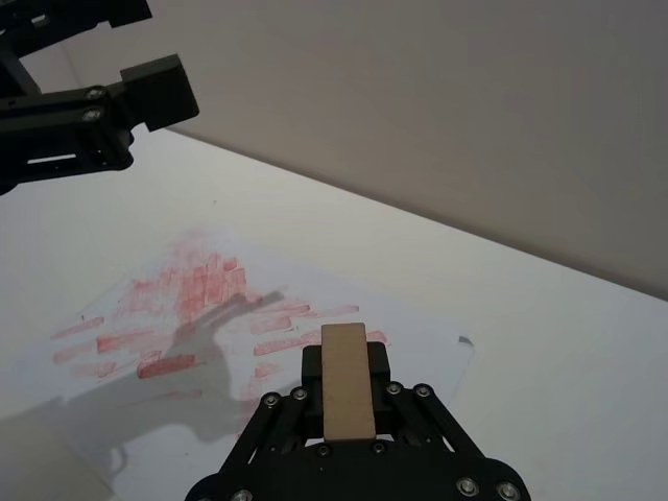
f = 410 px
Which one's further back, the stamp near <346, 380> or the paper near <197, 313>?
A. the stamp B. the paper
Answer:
B. the paper
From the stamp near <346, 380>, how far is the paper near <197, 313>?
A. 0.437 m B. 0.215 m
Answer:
B. 0.215 m
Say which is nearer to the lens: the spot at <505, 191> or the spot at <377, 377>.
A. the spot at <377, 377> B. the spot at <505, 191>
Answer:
A. the spot at <377, 377>
